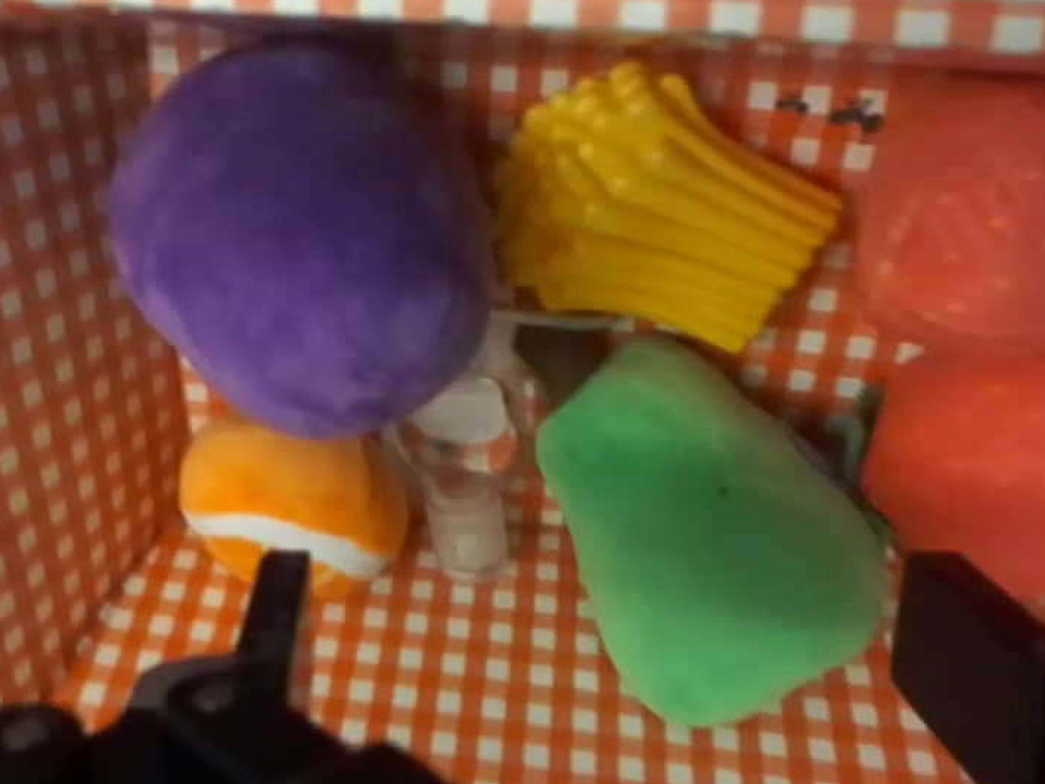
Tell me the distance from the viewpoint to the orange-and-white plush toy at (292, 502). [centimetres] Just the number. 25.3
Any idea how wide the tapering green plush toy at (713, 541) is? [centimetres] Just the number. 7.8
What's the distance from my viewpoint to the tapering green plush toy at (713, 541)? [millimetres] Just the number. 219
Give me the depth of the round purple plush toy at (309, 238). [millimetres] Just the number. 173
